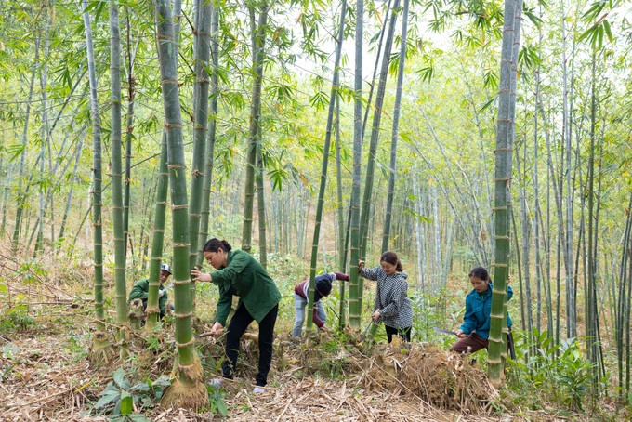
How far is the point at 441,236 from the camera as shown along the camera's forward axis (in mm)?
15352

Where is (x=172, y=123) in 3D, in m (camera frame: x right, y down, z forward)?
(-0.75, -0.46, 2.21)

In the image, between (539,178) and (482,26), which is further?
(539,178)

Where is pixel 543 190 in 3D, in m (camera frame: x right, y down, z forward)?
(4.98, -0.46, 9.28)

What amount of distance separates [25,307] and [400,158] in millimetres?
7566

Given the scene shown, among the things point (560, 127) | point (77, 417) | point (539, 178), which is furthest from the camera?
point (539, 178)

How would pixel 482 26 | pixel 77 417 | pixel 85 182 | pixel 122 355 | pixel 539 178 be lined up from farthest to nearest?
pixel 539 178 > pixel 85 182 > pixel 482 26 > pixel 122 355 > pixel 77 417

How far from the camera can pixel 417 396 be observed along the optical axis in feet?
8.97

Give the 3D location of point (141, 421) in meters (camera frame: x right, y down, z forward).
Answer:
(-0.85, 1.03, 2.07)

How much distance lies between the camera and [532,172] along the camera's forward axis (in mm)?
5141

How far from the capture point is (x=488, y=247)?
400 inches

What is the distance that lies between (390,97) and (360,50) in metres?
5.00

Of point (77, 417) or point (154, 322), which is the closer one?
point (77, 417)

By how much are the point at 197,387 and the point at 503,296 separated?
188 cm

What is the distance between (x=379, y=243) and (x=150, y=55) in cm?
1532

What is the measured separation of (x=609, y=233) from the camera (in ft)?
26.6

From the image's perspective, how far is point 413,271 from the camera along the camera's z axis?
46.4ft

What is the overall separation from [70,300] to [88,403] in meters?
2.07

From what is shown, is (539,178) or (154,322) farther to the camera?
(539,178)

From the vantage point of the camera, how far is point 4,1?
4594mm

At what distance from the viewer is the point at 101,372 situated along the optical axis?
102 inches

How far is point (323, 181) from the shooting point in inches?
132

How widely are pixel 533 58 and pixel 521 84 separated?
2.57m
